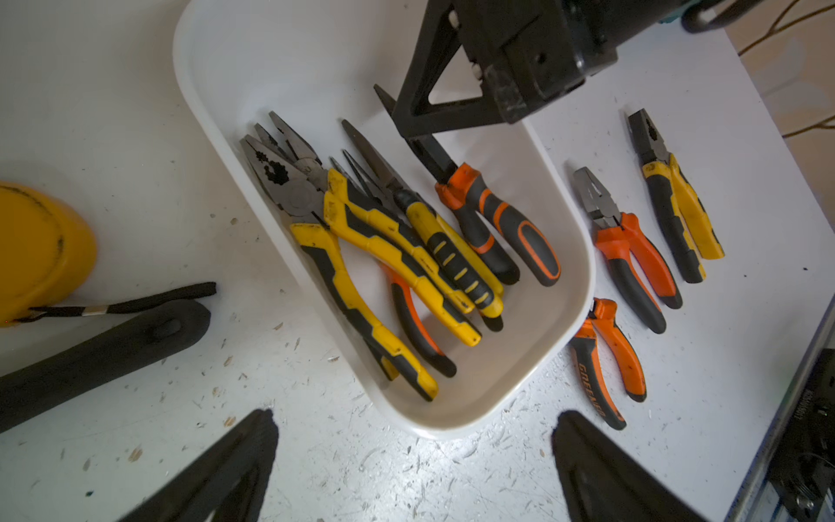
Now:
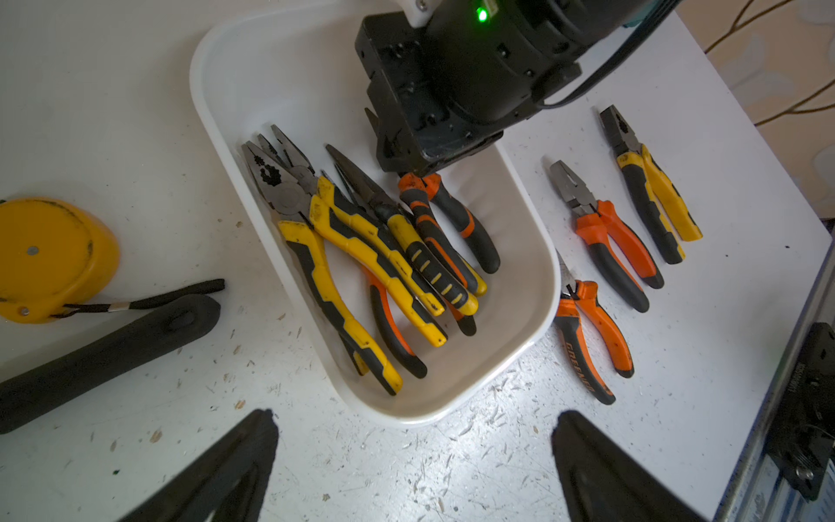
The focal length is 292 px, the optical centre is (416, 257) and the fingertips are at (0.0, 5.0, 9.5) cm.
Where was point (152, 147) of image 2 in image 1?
[136, 128]
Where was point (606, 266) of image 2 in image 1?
[626, 284]
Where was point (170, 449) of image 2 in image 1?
[150, 469]
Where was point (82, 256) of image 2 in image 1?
[51, 253]
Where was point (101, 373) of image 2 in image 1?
[75, 384]
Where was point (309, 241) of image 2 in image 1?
[327, 244]
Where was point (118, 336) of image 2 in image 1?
[95, 344]
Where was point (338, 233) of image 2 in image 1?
[357, 233]
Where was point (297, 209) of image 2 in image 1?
[309, 209]
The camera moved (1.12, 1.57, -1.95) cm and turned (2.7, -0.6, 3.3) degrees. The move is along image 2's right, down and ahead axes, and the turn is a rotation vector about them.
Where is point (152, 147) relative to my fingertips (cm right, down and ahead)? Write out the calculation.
Match in image 1: (136, 128)
Lens distortion: small
Corrected for the turn = (136, 128) rotated by (-2.7, 0.6, -3.3) degrees = (140, 161)
Disparity in y = 161 - 147 = 14 px
Pixels from centre = 161 - 257 = -96 px
Depth = (focal length * move down - pixels from centre * move ahead) / disparity = (292 * 1.57 - (-96) * (-1.95)) / 14 = (458.44 - 187.2) / 14 = 271.24 / 14 = 19.4 cm
Right of the camera ≈ -17.6 cm
Down from the camera ≈ -6.9 cm
From the fingertips = (right, down, depth) - fingertips = (-17.6, -6.9, 19.4) - (0.0, 5.0, 9.5) = (-17.6, -11.9, 9.9) cm
Between the fingers? no
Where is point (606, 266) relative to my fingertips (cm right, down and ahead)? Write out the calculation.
Match in image 1: (626, 284)
Lens distortion: small
Corrected for the turn = (626, 284) rotated by (-2.7, 0.6, -3.3) degrees = (633, 286)
Disparity in x = 633 - 606 = 27 px
Pixels from centre = 633 - 416 = 217 px
Depth = (focal length * move right - pixels from centre * move ahead) / disparity = (292 * 1.12 - 217 * (-1.95)) / 27 = (327.04 - (-423.15)) / 27 = 750.19 / 27 = 27.8 cm
Right of the camera = (x - centre x) * depth / focal length = (606 - 416) * 27.8 / 292 = 18.1 cm
Down from the camera = (y - centre y) * depth / focal length = (266 - 257) * 27.8 / 292 = 0.9 cm
From the fingertips = (right, down, depth) - fingertips = (18.1, 0.9, 27.8) - (0.0, 5.0, 9.5) = (18.1, -4.1, 18.3) cm
Between the fingers? no
